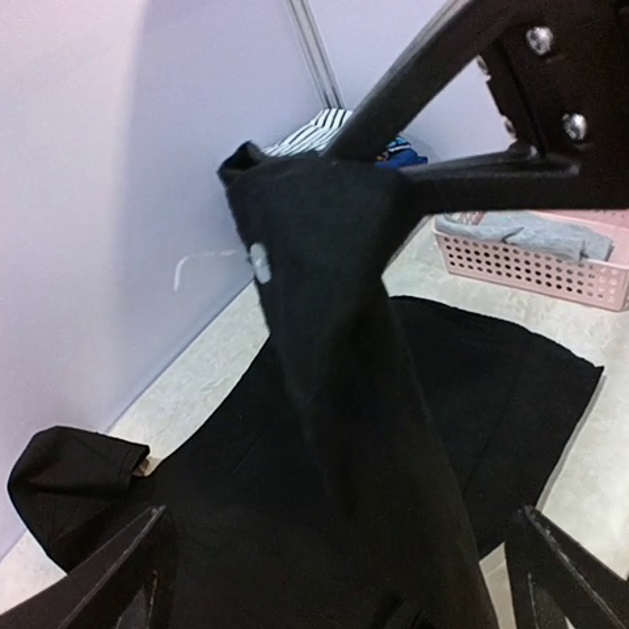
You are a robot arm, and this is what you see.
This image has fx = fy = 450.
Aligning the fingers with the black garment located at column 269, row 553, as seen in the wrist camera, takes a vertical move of 33.0 cm down.
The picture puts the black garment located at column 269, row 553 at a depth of 42.5 cm.
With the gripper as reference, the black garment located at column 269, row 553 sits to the left.
